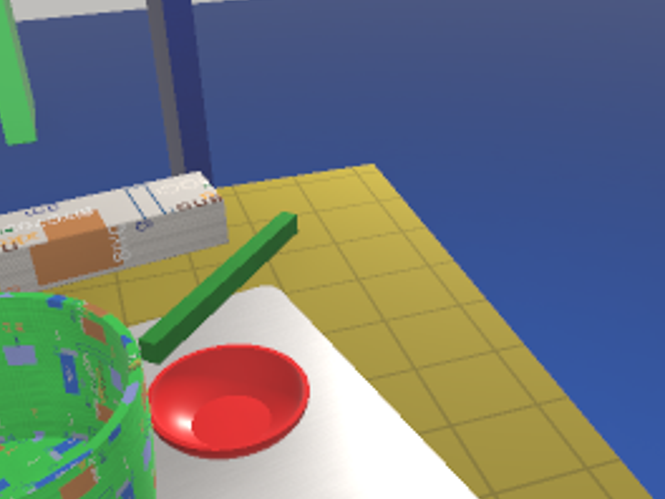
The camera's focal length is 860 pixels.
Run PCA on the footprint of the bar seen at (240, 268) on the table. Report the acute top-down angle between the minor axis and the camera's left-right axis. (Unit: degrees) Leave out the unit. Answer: 27
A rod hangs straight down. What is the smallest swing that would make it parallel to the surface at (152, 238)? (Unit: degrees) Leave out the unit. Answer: 0
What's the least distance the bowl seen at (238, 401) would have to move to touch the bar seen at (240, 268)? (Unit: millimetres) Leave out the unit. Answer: 31
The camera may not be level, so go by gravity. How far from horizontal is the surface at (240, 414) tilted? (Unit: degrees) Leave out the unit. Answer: 0
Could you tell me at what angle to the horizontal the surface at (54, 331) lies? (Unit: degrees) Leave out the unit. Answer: 89
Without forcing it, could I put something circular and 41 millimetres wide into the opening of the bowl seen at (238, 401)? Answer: yep
